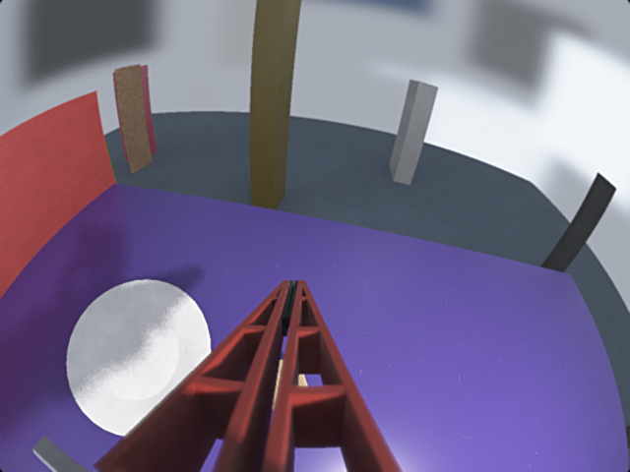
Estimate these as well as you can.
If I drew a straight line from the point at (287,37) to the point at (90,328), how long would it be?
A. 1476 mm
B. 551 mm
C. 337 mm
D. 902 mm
A. 1476 mm
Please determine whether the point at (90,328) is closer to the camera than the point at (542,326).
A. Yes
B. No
A. Yes
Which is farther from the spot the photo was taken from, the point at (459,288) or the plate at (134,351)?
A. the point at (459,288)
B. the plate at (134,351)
A. the point at (459,288)
